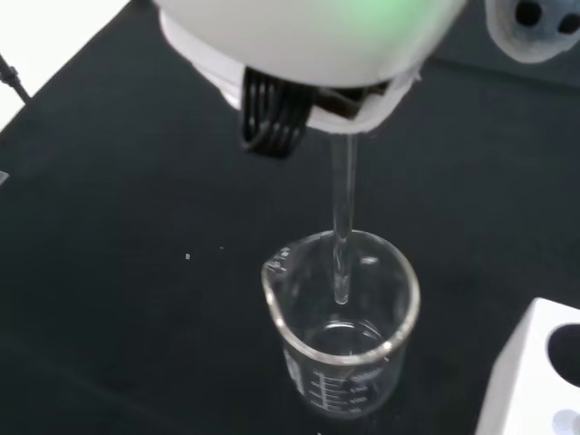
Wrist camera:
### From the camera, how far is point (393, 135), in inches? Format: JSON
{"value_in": 17}

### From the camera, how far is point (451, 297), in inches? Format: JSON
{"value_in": 14}

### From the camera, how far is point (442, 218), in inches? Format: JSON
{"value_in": 15}

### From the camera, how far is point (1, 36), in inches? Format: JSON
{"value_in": 50}

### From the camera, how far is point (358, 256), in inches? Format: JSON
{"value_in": 11}

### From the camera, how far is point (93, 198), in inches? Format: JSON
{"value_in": 17}

